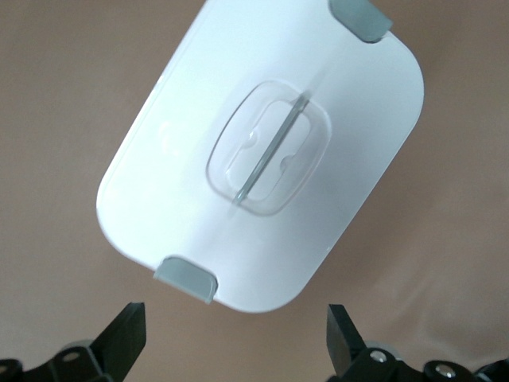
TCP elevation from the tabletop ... 30.4 cm
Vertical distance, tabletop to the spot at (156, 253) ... 15.0 cm
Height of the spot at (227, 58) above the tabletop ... 14.9 cm
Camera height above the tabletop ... 45.0 cm
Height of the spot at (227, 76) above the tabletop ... 14.9 cm
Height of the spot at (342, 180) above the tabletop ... 14.4 cm
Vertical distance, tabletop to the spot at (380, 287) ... 0.0 cm
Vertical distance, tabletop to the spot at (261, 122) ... 14.8 cm
